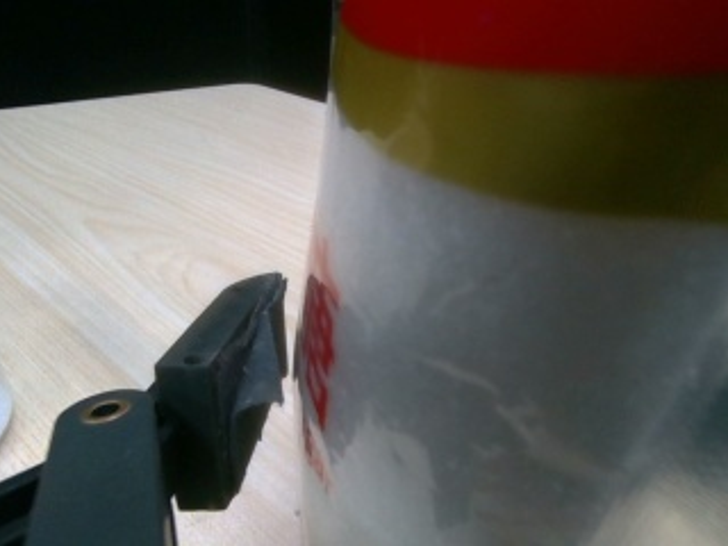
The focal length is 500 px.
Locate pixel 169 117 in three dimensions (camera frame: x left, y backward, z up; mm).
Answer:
(202, -525, 163)

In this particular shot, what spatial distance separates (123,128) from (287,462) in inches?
16.50

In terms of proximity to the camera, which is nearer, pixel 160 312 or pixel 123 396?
pixel 123 396

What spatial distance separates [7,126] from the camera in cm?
46.1

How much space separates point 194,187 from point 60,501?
13.75 inches

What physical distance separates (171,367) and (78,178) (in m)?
0.37

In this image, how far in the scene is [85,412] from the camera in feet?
0.21

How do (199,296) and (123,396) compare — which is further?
(199,296)

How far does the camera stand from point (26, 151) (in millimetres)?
410

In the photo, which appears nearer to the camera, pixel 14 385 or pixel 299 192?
pixel 14 385

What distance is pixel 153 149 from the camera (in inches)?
17.24

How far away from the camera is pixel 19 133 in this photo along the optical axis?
1.468 feet

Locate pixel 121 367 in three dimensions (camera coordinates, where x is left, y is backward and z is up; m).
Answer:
(0.099, -0.208, -0.039)

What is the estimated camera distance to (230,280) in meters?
0.27

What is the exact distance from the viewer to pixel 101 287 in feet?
0.84

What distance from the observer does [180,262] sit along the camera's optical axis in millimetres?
282

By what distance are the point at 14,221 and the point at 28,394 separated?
166 millimetres

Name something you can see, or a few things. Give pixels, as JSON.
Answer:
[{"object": "pouch", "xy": [592, 342]}]
